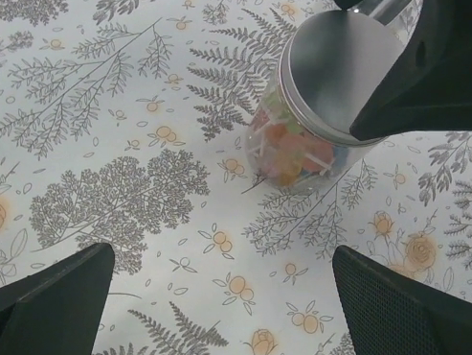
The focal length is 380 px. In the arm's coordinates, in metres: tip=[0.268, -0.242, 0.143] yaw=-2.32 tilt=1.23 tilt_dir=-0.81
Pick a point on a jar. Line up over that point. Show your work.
Jar: pixel (301, 146)
Going straight down, the gripper lands at: (188, 293)
Gap right in the picture ≈ 0.059 m
Gap up in the picture ≈ 0.083 m
Picture right, in the arm's axes = (cos(yaw), sin(yaw)) = (cos(-2.32), sin(-2.32)) = (-0.681, -0.732)
Picture up, in the arm's axes = (-sin(yaw), cos(yaw)) = (0.732, -0.681)
Move = gap right × picture right + gap up × picture up = 0.059 × (-0.681, -0.732) + 0.083 × (0.732, -0.681) = (0.021, -0.100) m
Target = tip + move = (0.268, -0.242) + (0.021, -0.100) = (0.289, -0.342) m
Length of the move = √(0.021² + (-0.100)²) = 0.102 m
Lined up to begin with (within 0.02 m)? 0.102 ≥ 0.02, so no
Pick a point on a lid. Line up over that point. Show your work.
Lid: pixel (341, 53)
Going straight down, the gripper lands at: (188, 293)
Gap right in the picture ≈ 0.072 m
Gap up in the picture ≈ 0.126 m
Picture right, in the arm's axes = (cos(yaw), sin(yaw)) = (cos(-2.32), sin(-2.32)) = (-0.681, -0.732)
Picture up, in the arm's axes = (-sin(yaw), cos(yaw)) = (0.732, -0.681)
Move = gap right × picture right + gap up × picture up = 0.072 × (-0.681, -0.732) + 0.126 × (0.732, -0.681) = (0.043, -0.139) m
Target = tip + move = (0.268, -0.242) + (0.043, -0.139) = (0.311, -0.381) m
Length of the move = √(0.043² + (-0.139)²) = 0.145 m
Lined up to begin with (within 0.02 m)? 0.145 ≥ 0.02, so no
